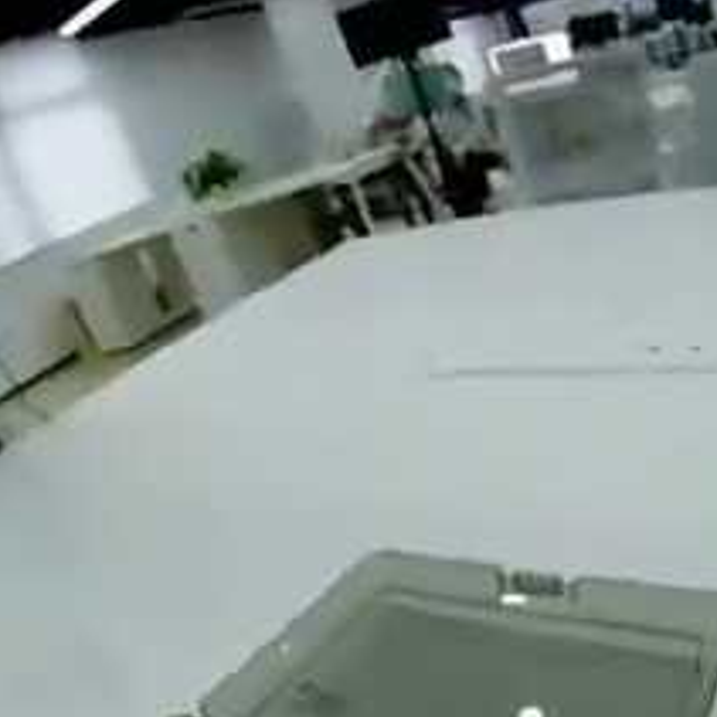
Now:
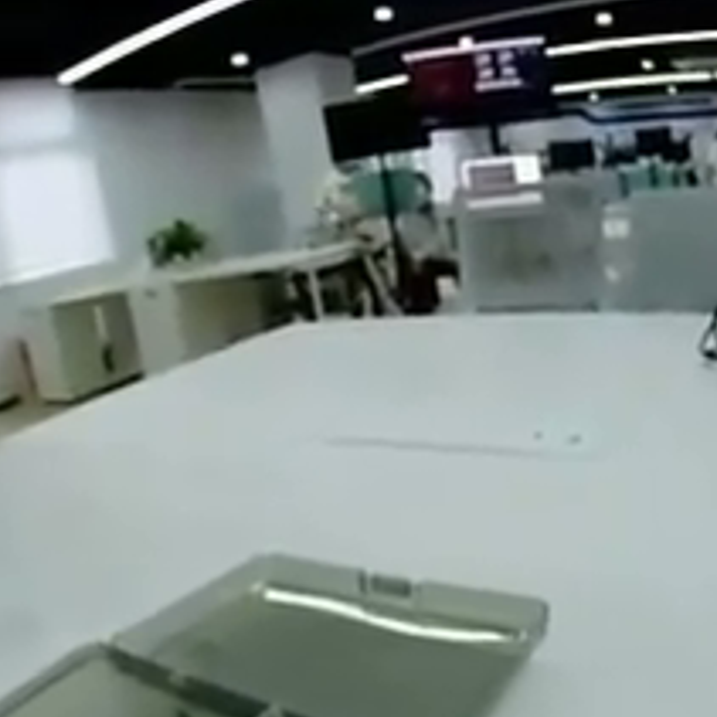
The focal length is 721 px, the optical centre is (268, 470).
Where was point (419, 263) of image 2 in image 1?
[461, 158]
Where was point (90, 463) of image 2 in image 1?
[152, 435]
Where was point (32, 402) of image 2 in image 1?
[91, 356]
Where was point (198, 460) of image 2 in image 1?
[271, 417]
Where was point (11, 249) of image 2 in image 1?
[45, 208]
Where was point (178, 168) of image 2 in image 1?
[199, 99]
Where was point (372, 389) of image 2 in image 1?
[449, 306]
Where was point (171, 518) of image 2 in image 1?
[251, 496]
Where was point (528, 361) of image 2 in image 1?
[613, 254]
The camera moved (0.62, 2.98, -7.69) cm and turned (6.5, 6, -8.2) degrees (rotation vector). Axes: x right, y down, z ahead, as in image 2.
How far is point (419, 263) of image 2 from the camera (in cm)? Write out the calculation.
In image 1: (461, 158)
Lens distortion: too large to triangulate
Estimated depth ≈ 389.0 cm
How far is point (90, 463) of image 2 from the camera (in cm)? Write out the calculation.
In image 1: (152, 435)
Lens distortion: small
Without the rotation = (152, 435) rotated by (-6.5, -6, 8.2) degrees = (74, 495)
Disparity in y = 495 - 463 = 32 px
Pixels from centre = 495 - 470 = 25 px
Depth = (focal length × move down - pixels from centre × move ahead) / disparity = (721 × 2.98 - 25 × (-7.69)) / 32 = (2148.58 - (-192.25)) / 32 = 2340.83 / 32 = 73.2 cm
